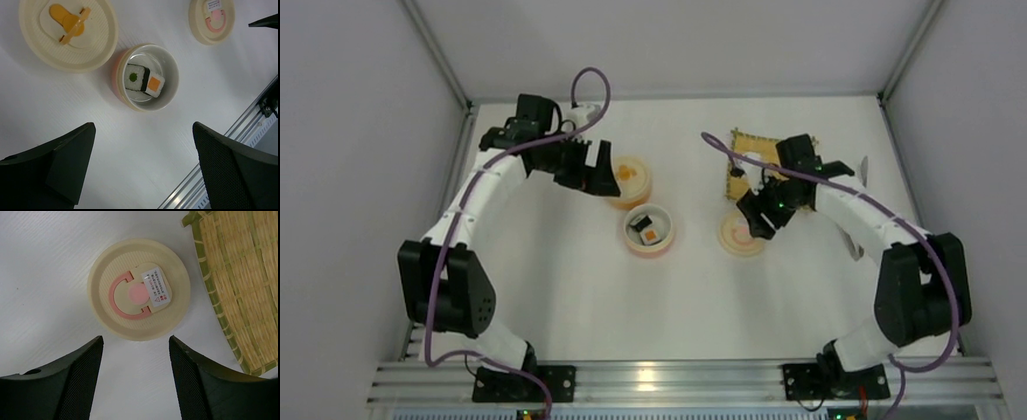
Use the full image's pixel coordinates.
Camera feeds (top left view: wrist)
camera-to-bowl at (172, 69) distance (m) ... 0.304
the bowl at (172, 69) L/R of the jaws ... right
